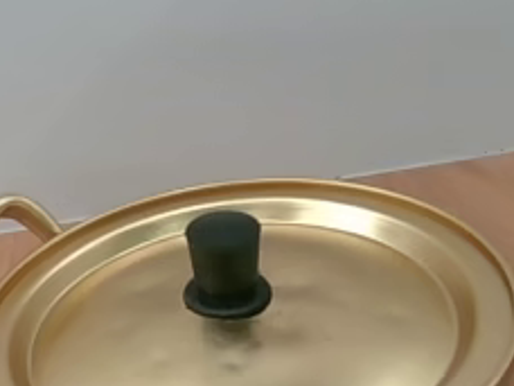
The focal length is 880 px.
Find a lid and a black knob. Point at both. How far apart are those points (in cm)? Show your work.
Lid: at (262, 341), depth ~ 25.3 cm
Black knob: at (226, 290), depth ~ 26.3 cm
Gap across the image ~ 1.7 cm
Depth gap = 26.3 - 25.3 = 1.0 cm
Straight-line distance = sqrt(gap across the image**2 + depth gap**2) = sqrt(1.7**2 + 1.0**2) = 2.0 cm
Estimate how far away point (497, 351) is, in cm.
23.4
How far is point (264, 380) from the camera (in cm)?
24.0
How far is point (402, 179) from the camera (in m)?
0.490
